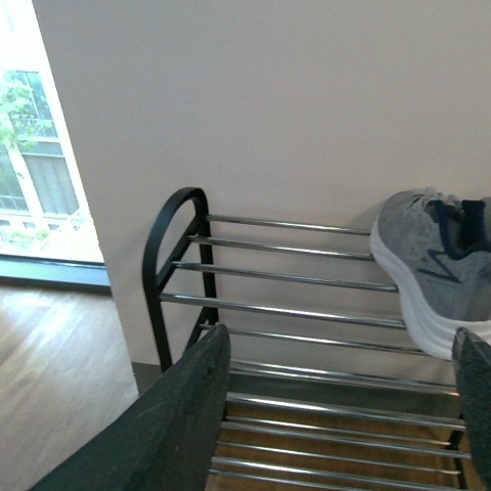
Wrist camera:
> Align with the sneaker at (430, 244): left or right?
right
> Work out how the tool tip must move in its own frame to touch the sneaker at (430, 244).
right: 11.2 cm; down: 11.3 cm; forward: 25.0 cm
